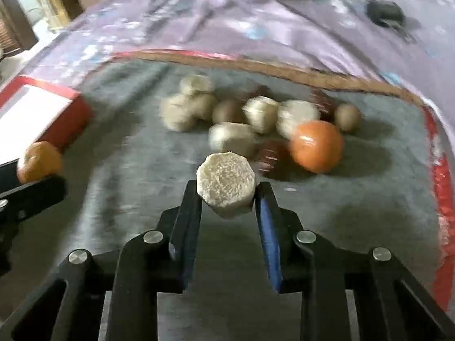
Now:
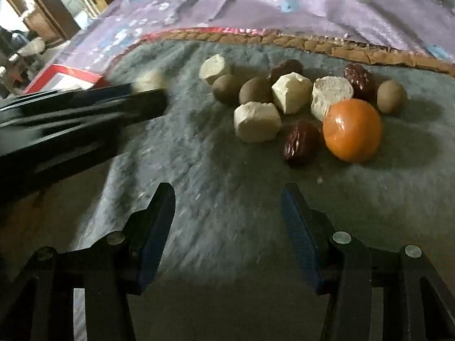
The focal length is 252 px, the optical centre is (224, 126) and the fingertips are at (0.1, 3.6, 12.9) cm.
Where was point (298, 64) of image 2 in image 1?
[266, 88]
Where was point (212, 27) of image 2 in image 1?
[184, 49]
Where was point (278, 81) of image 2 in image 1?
[247, 103]
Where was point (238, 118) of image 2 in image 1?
[213, 136]
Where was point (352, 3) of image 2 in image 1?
[314, 33]
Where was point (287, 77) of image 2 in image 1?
[257, 100]
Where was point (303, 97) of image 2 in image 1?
[272, 119]
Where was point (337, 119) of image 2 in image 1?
[304, 137]
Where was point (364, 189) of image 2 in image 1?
[329, 195]
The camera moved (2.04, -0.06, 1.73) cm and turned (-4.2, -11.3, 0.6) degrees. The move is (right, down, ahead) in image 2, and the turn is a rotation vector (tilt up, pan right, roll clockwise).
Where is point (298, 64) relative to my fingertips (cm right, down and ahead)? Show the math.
Same point in image 1: (266, 88)
Lens distortion: too large to triangulate
Depth by eye ≈ 17.3 cm
Right of the camera ≈ 5.4 cm
Down from the camera ≈ -4.5 cm
Offset = (right, down, depth) - fingertips = (5.4, -4.5, 17.3) - (0.1, 3.6, 12.9) = (5.3, -8.1, 4.4) cm
Would closing now pinch that exact spot? no
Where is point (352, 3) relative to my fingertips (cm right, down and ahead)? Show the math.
Same point in image 1: (314, 33)
Lens distortion: too large to triangulate
Depth by eye ≈ 19.8 cm
Right of the camera ≈ 12.3 cm
Down from the camera ≈ -11.8 cm
Offset = (right, down, depth) - fingertips = (12.3, -11.8, 19.8) - (0.1, 3.6, 12.9) = (12.2, -15.4, 6.9) cm
Would closing now pinch that exact spot? no
